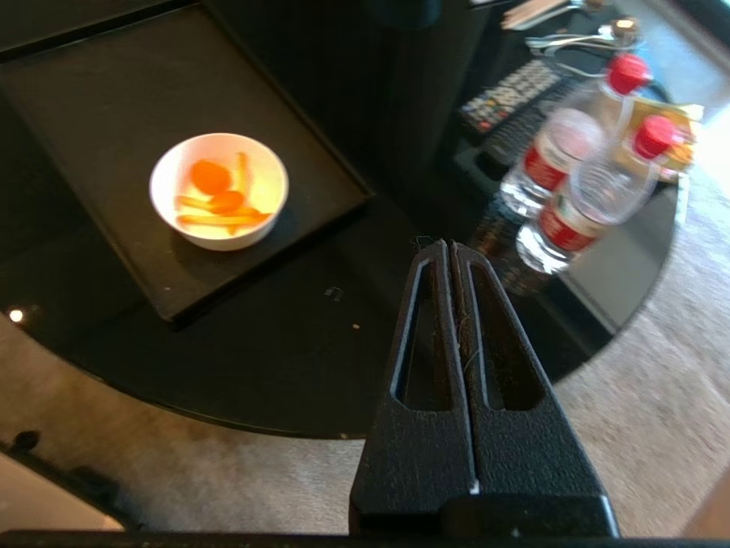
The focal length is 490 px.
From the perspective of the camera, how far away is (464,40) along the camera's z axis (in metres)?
0.670

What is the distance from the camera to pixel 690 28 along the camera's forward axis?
1.493 metres

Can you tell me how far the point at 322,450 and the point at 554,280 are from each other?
53.1 cm

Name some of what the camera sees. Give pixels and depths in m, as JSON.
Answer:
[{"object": "dish", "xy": [226, 240], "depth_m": 0.458}, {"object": "tray", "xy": [112, 91], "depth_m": 0.551}, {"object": "scraps", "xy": [216, 200], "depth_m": 0.501}]

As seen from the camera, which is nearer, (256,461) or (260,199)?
(260,199)

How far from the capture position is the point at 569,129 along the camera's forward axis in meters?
0.438

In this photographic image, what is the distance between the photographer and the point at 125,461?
2.640 feet

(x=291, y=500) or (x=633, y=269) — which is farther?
(x=291, y=500)

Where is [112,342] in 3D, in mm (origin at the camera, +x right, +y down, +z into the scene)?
(-219, 60, 446)

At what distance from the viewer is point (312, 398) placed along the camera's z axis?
44.0 cm

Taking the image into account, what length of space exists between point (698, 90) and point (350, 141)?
4.471ft

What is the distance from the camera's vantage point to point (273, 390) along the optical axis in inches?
17.33

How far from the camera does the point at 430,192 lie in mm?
554

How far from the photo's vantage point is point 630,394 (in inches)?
37.76

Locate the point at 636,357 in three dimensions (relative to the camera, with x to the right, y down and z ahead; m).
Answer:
(0.584, 0.180, 0.997)

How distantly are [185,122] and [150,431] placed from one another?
0.530m

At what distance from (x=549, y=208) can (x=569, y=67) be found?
32.9 cm

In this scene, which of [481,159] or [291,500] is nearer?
[481,159]
